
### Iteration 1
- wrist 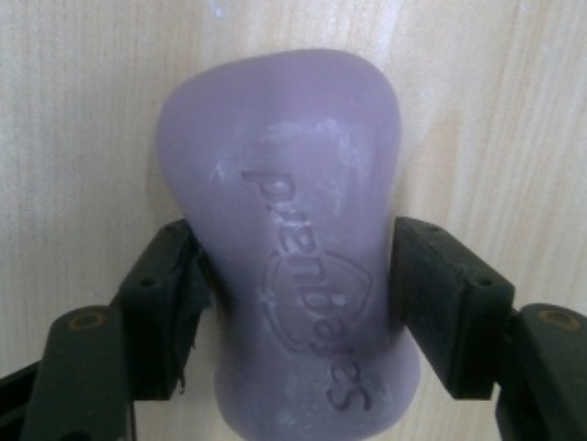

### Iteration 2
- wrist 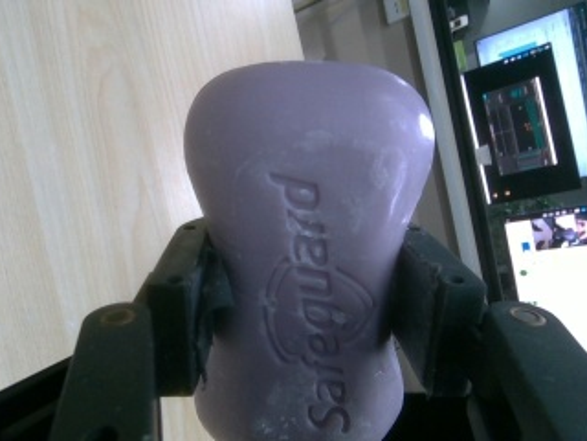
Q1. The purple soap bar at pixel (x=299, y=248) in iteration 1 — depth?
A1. 7.4cm


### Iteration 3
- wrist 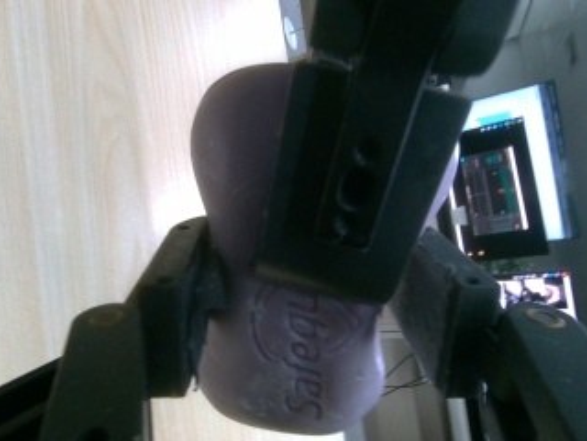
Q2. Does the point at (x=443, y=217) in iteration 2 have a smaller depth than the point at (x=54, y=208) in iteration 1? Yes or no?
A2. no

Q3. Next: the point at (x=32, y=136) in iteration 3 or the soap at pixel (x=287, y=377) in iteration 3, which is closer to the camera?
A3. the soap at pixel (x=287, y=377) in iteration 3

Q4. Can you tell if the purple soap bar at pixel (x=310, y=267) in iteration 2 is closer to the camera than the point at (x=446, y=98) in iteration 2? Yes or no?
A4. yes

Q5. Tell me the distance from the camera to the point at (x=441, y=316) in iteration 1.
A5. 7.6cm

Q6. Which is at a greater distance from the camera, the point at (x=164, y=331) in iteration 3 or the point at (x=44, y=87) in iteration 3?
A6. the point at (x=44, y=87) in iteration 3

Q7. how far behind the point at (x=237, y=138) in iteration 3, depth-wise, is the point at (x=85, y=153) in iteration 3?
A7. 14.5cm

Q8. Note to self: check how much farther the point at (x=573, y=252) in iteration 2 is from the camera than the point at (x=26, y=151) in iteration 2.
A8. 122.8cm

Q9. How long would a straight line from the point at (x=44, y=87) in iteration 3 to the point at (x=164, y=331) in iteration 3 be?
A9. 19.1cm

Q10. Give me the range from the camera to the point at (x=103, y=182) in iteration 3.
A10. 22.9cm

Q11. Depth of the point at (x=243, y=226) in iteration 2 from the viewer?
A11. 7.3cm

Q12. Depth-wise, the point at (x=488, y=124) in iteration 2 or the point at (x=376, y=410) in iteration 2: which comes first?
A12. the point at (x=376, y=410) in iteration 2

